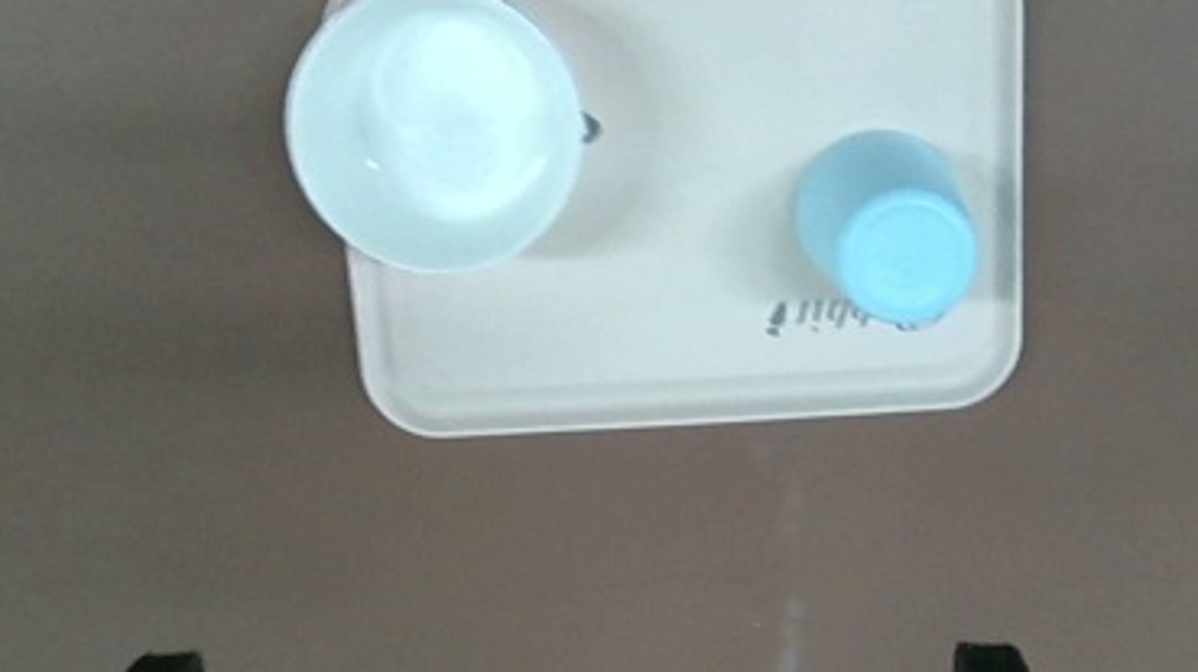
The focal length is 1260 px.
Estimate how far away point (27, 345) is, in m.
0.585
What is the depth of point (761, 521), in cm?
61.0
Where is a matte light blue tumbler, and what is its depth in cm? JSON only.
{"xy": [884, 222], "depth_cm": 48.8}
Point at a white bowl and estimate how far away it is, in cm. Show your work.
Pixel: (436, 115)
Edges: (287, 128), (582, 128)
Span in the image = 582 − 287 = 295 px
Actual span ≈ 12.0 cm
Distance = focal length × actual span ÷ span in the image = 1260 × 12.0 ÷ 295 = 51.3 cm
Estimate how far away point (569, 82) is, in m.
0.511
